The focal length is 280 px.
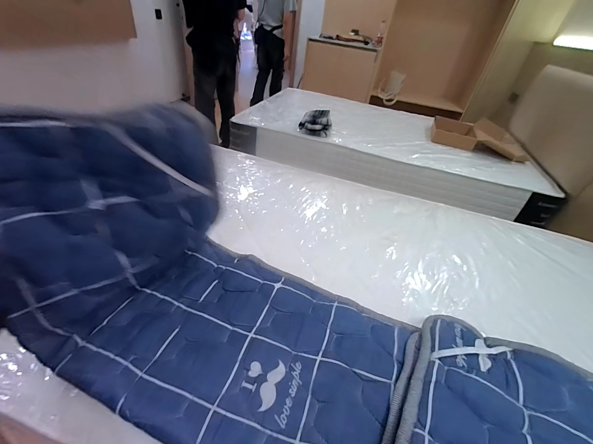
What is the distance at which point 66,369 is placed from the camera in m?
0.519

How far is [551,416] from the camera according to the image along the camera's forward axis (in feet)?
1.638

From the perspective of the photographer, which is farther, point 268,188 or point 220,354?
point 268,188

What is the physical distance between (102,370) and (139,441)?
14.1 centimetres

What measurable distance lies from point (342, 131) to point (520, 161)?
1.249 meters

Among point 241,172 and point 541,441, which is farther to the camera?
point 241,172

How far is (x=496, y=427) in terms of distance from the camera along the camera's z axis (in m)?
0.479

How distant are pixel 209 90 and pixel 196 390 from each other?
203.7cm

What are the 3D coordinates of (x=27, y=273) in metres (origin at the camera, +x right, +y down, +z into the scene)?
(-0.465, 0.089, 0.478)

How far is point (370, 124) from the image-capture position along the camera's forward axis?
226.5 centimetres

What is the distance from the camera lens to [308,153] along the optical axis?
1860 millimetres

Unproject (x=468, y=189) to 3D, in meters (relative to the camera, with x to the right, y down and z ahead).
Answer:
(1.085, -0.203, 1.738)

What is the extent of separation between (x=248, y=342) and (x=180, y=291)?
0.710 feet

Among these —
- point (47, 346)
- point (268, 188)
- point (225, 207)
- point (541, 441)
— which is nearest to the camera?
point (541, 441)

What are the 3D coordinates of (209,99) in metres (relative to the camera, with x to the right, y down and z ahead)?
(-0.641, -0.914, 2.049)

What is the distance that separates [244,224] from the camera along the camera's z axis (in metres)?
0.953

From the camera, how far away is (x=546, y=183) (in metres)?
1.733

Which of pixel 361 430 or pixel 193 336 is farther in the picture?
pixel 193 336

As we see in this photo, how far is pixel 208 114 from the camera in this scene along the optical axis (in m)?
2.079

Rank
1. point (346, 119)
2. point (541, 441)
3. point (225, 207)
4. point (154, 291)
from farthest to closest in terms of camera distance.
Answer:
point (346, 119) → point (225, 207) → point (154, 291) → point (541, 441)

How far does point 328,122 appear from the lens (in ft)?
5.836

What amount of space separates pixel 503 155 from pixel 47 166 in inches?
95.12

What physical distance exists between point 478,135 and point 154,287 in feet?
7.569
